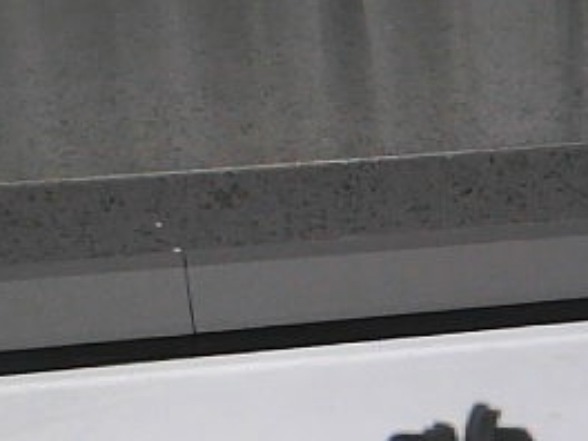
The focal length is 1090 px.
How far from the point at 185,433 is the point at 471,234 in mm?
161

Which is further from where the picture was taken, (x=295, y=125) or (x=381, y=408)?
(x=295, y=125)

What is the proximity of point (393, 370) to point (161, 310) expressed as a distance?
117 millimetres

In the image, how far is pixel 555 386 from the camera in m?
0.483

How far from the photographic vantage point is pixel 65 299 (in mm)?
539

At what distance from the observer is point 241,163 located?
1.668ft

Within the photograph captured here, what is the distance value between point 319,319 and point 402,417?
8.9 centimetres

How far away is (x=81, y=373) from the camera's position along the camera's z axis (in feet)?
1.780

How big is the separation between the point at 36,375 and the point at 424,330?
0.187 meters

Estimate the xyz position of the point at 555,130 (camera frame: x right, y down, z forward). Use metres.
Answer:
(0.126, -0.044, 0.520)

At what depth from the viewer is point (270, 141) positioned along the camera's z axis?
537mm

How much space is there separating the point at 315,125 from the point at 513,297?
132mm

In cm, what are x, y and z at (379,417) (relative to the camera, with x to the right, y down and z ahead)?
(3.7, 8.6, 47.7)

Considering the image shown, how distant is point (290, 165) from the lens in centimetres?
50.3

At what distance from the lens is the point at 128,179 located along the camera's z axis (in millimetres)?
506

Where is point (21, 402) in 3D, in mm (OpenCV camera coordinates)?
(-122, 83, 521)

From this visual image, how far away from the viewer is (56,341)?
55.1 cm

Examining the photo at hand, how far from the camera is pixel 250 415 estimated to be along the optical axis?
490mm

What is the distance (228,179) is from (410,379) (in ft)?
0.408

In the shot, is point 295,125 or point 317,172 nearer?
point 317,172
